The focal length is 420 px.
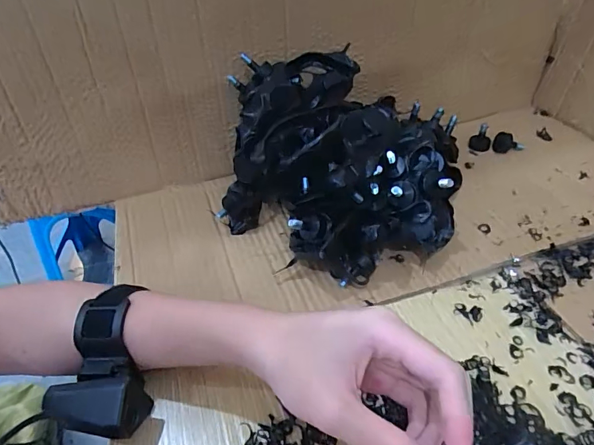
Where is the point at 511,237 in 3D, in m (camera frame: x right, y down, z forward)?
(0.210, 0.014, 0.429)

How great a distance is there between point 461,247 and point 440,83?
26.7 cm

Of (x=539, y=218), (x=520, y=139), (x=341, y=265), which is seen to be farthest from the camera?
(x=520, y=139)

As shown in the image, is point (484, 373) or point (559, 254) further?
point (559, 254)

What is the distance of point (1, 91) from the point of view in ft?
1.22

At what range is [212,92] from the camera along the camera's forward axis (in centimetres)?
44.6

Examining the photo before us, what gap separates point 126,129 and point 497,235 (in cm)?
39.8

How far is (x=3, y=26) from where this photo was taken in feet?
1.12

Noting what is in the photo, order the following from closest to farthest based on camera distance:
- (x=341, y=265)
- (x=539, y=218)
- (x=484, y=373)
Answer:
(x=484, y=373) < (x=341, y=265) < (x=539, y=218)

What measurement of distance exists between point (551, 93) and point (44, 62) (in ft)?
2.05

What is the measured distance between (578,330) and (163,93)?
0.43 m

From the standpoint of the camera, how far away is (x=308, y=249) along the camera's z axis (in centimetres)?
37.5

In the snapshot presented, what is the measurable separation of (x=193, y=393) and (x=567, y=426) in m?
0.26

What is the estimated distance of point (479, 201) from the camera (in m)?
0.47

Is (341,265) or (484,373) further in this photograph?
(341,265)

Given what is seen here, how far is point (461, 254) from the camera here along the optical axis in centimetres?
41.3

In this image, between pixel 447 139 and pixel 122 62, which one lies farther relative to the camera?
pixel 447 139

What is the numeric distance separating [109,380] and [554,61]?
0.65 metres

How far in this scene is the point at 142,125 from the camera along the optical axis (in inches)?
17.34

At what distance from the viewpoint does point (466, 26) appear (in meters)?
0.54

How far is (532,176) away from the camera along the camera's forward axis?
19.53 inches

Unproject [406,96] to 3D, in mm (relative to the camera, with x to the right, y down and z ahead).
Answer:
(144, -169, 559)

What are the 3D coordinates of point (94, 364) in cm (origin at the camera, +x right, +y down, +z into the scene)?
(-13.9, 9.7, 28.3)
